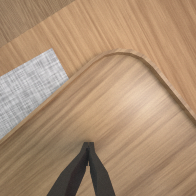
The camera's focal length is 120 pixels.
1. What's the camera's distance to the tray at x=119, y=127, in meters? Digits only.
0.16
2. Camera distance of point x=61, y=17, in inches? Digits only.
6
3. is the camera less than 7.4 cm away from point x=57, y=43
no
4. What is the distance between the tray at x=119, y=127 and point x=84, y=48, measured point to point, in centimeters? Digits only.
12
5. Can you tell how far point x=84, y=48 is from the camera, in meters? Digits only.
0.16
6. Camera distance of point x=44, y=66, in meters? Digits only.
0.16
